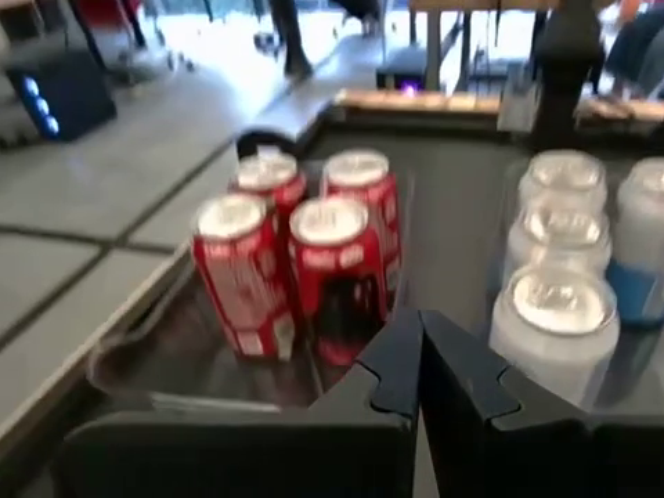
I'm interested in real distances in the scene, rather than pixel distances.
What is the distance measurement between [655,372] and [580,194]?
151 millimetres

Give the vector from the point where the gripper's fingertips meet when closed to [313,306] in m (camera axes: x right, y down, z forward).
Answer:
(-0.034, 0.021, 0.216)

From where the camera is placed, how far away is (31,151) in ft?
9.835

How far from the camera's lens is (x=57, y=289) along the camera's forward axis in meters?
1.847

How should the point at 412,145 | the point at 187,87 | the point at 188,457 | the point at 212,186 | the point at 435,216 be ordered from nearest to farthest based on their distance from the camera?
the point at 188,457 < the point at 435,216 < the point at 412,145 < the point at 212,186 < the point at 187,87

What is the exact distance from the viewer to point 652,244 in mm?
302

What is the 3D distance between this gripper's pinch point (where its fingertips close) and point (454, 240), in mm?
389

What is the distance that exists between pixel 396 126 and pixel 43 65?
9.310 ft

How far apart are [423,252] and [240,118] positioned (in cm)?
277.0

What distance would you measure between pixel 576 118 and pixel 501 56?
262.8 centimetres

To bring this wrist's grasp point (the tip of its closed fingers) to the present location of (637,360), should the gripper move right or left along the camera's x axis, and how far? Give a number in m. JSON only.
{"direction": "right", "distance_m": 0.217}

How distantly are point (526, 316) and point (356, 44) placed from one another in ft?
14.105

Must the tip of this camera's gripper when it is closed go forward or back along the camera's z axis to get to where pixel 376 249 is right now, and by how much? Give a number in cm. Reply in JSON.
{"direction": "forward", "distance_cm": 20.2}

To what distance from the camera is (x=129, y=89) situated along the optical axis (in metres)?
3.773

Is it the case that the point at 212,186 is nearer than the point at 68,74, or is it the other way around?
the point at 212,186

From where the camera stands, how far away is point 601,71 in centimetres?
54.1

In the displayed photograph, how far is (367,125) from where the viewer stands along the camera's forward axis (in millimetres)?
749

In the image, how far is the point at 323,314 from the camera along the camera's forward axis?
324 mm

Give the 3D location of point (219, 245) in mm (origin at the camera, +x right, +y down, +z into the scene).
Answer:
(-75, -2, 312)

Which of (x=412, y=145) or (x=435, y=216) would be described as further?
(x=412, y=145)

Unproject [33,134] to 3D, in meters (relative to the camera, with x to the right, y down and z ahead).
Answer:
(-1.973, -0.761, 3.186)

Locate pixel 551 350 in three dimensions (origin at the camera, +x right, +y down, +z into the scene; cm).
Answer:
(11.1, 5.1, 21.5)

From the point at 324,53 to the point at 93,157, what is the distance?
2.084 meters

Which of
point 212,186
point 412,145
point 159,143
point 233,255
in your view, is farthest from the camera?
point 159,143

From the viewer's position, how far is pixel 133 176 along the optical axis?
8.347ft

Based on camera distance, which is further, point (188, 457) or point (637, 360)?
point (637, 360)

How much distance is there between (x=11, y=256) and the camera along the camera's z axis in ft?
6.817
